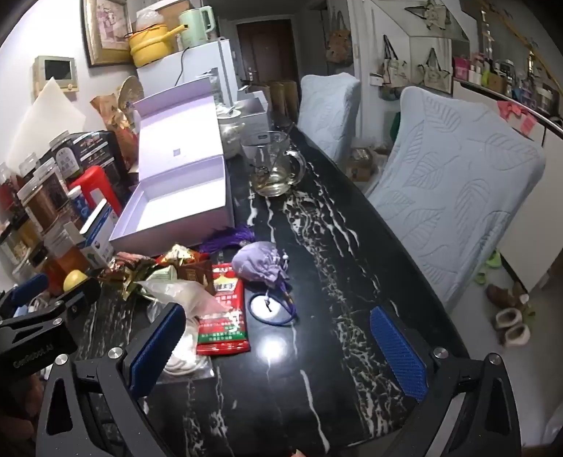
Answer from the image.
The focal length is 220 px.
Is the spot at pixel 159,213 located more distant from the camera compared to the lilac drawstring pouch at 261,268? yes
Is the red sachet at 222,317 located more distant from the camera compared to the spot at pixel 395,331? yes
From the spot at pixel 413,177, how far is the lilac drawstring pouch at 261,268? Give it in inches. about 19.1 inches
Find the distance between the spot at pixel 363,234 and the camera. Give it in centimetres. about 32.7 centimetres
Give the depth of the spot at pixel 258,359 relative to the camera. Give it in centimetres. about 20.5 centimetres
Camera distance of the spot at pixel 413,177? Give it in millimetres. about 510 millimetres
